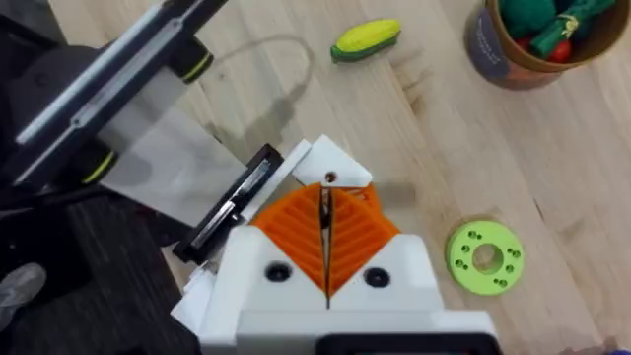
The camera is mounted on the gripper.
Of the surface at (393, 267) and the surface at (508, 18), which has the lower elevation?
the surface at (508, 18)
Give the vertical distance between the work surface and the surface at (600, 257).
0 mm
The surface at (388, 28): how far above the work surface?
26 mm
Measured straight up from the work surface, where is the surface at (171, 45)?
298 mm
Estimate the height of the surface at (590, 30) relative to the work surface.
53 mm
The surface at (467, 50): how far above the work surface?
0 mm
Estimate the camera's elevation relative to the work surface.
452 mm
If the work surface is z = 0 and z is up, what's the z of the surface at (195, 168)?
231 mm
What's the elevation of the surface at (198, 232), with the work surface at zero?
200 mm
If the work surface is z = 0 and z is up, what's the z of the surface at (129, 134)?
277 mm
